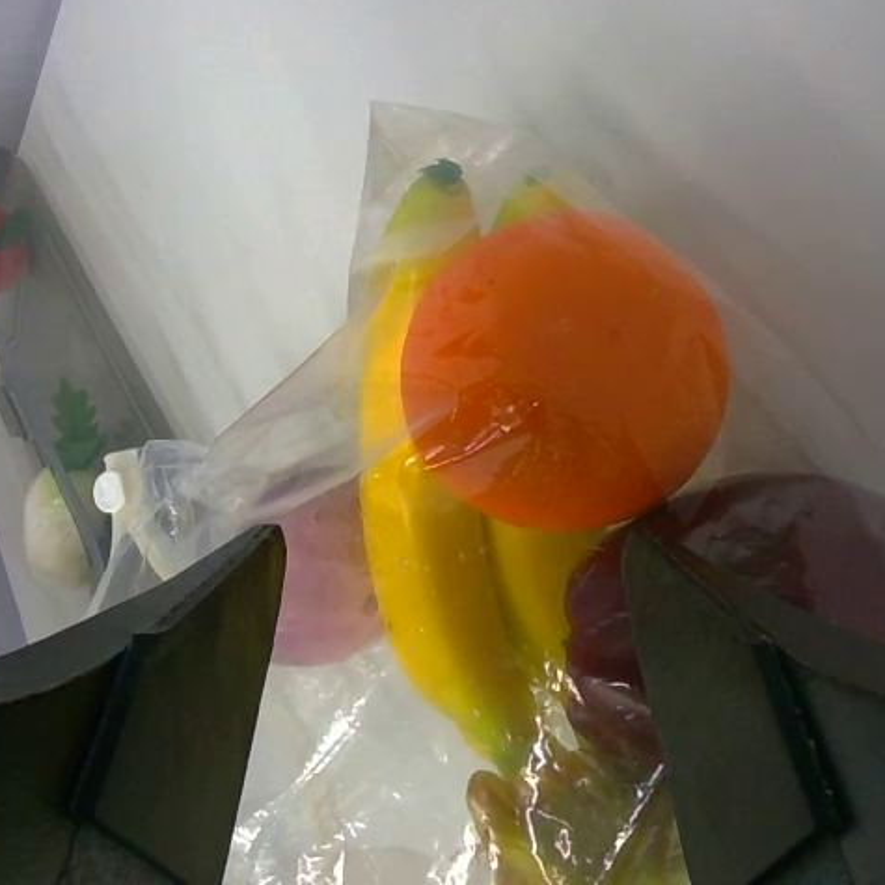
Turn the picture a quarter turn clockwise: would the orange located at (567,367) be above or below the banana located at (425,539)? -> below
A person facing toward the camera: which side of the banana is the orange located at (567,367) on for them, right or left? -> left
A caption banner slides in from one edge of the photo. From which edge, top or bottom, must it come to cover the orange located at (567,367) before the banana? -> top
